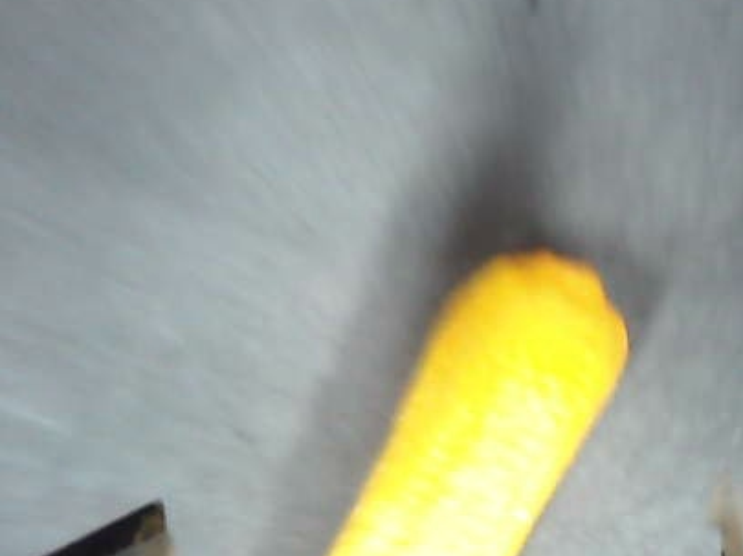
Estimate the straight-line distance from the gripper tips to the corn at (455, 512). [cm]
about 4.3 centimetres

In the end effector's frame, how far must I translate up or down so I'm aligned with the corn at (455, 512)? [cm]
2.0 centimetres down

